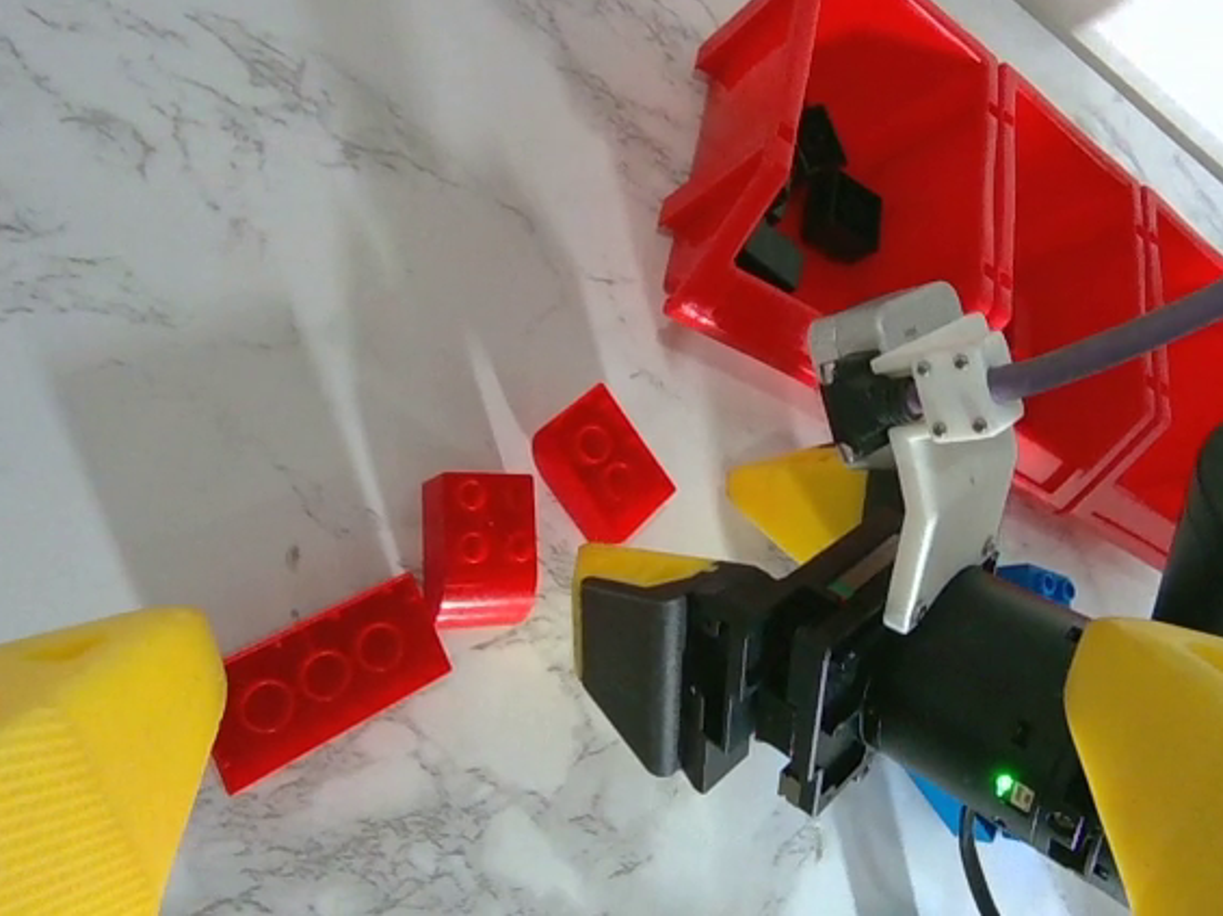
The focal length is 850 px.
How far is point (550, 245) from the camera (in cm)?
32.9
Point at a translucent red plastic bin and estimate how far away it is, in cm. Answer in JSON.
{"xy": [843, 37], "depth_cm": 39.2}
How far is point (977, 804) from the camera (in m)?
0.20
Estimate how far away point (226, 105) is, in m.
0.27
